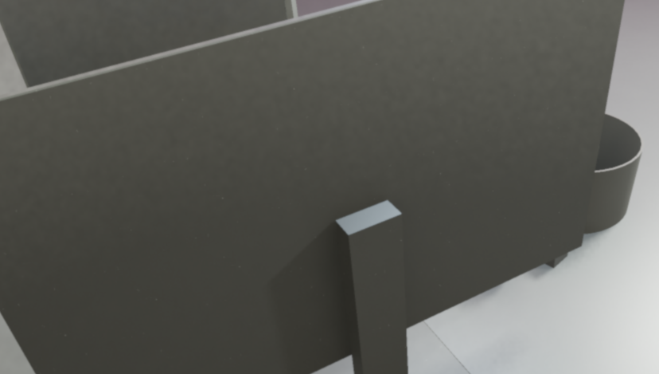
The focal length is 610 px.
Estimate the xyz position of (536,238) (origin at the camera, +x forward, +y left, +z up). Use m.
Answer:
(0.710, -0.243, -0.061)

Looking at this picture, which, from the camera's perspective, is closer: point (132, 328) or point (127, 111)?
point (127, 111)

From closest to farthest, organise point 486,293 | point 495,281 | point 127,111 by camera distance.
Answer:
1. point 127,111
2. point 495,281
3. point 486,293

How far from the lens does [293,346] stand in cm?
60.8

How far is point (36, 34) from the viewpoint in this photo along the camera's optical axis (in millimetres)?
933

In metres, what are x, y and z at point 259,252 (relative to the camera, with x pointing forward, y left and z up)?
(0.530, 0.062, -0.057)

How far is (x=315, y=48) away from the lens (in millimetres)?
460

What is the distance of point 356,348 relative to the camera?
0.631m

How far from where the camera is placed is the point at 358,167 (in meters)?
0.535

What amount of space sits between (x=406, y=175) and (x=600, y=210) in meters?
0.469

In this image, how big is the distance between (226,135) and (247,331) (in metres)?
0.205

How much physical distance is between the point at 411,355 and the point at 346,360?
0.082 m

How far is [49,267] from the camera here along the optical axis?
447mm

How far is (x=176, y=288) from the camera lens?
1.668 ft

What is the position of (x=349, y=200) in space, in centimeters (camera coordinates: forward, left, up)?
(54.9, -1.8, -1.2)

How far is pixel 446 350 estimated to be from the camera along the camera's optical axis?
29.69 inches

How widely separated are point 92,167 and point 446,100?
304 mm

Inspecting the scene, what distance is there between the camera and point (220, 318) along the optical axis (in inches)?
21.54

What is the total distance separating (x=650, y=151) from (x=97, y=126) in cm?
99.6

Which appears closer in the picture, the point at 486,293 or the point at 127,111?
the point at 127,111

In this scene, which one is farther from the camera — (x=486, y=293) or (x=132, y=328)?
(x=486, y=293)

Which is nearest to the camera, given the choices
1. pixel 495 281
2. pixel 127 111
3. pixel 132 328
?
pixel 127 111

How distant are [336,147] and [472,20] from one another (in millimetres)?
159
